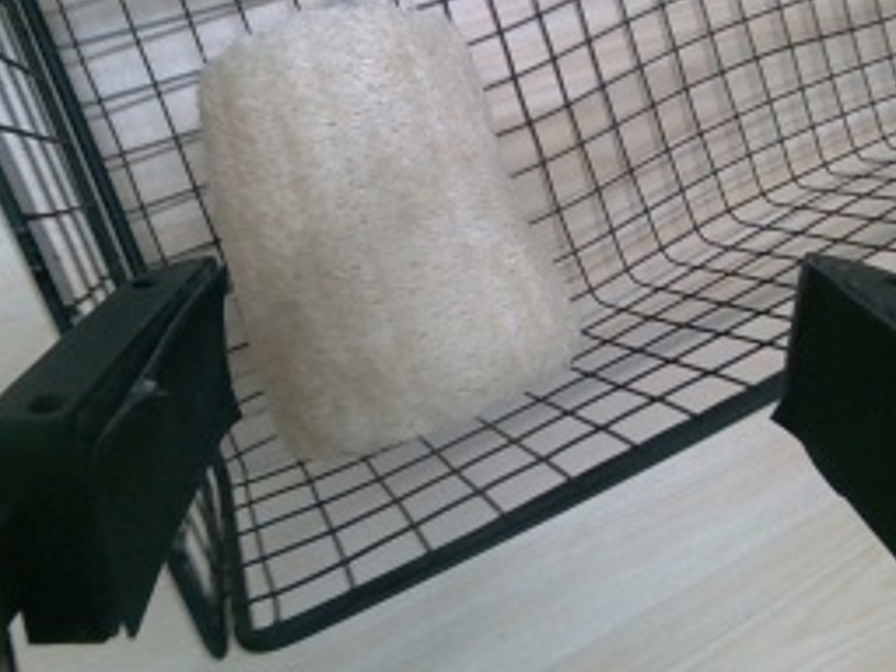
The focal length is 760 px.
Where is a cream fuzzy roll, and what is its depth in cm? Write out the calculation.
Location: (411, 316)
Edge pixels: (288, 23), (446, 420)
Apparent size = √((446 − 288)² + (420 − 23)²) = 427 px
Real size ≈ 7.4 cm
Distance from the camera = focal length × real size ÷ apparent size = 760 × 7.4 ÷ 427 = 13.2 cm
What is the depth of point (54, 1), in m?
0.170
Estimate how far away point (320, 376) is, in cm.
13.4
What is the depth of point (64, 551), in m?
0.065
